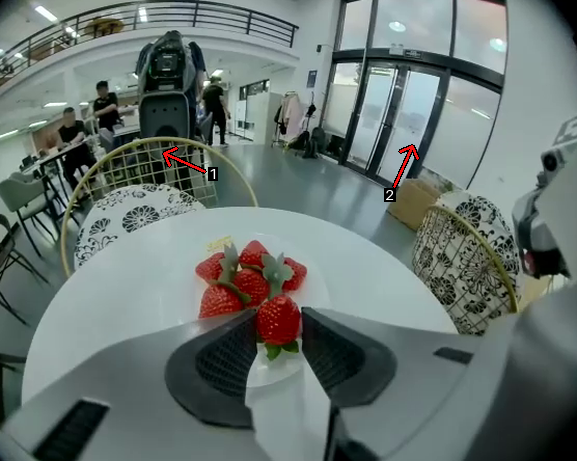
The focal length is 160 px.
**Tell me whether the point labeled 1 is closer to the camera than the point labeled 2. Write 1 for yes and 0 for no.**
1

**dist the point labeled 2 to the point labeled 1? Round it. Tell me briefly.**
The straight-line distance between the point labeled 2 and the point labeled 1 is 138 inches.

